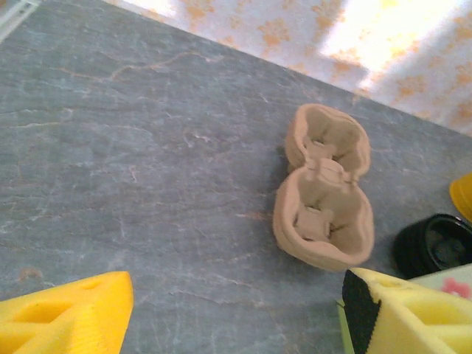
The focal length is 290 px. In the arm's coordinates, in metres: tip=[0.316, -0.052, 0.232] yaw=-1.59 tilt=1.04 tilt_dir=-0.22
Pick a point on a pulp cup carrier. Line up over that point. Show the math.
Pulp cup carrier: at (324, 195)
Spot straight below the gripper: (163, 332)
Gap right in the picture ≈ 0.165 m
Gap up in the picture ≈ 0.143 m
Picture right, in the arm's axes = (cos(yaw), sin(yaw)) = (cos(-1.59), sin(-1.59)) = (-0.019, -1.000)
Picture up, in the arm's axes = (-sin(yaw), cos(yaw)) = (1.000, -0.019)
Move = gap right * picture right + gap up * picture up = 0.165 * (-0.019, -1.000) + 0.143 * (1.000, -0.019) = (0.140, -0.168) m
Target = tip + move = (0.316, -0.052) + (0.140, -0.168) = (0.456, -0.220) m
Distance to move = sqrt(0.140^2 + (-0.168)^2) = 0.219 m
Lined up before the move (within 0.02 m)? 0.219 >= 0.02, so no
